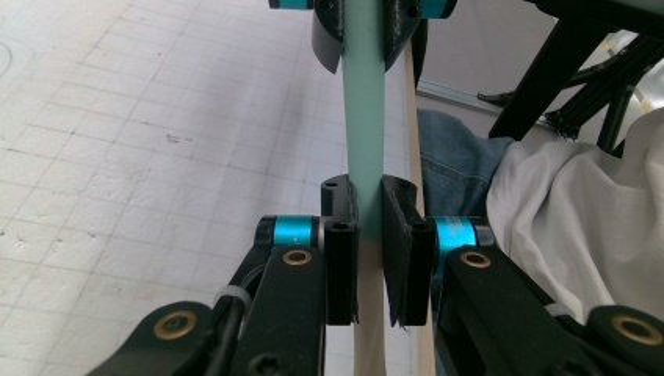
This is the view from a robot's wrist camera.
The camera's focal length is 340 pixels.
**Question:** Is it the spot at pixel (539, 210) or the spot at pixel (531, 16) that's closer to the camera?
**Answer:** the spot at pixel (539, 210)

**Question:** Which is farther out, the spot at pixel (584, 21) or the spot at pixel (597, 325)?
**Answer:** the spot at pixel (584, 21)

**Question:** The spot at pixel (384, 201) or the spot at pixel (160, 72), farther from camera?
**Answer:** the spot at pixel (160, 72)

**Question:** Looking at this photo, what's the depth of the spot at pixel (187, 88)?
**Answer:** ~243 millimeters

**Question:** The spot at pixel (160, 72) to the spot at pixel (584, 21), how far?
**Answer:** ~432 millimeters

